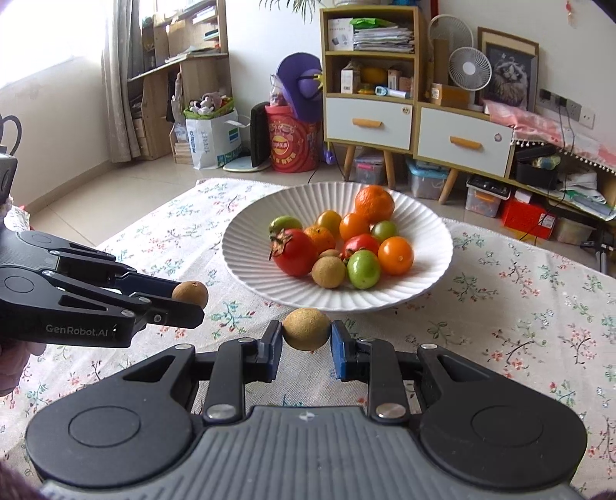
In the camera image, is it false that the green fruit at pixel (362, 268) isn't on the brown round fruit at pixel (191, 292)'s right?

yes

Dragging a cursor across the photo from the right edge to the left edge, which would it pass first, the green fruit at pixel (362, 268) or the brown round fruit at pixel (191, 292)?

the green fruit

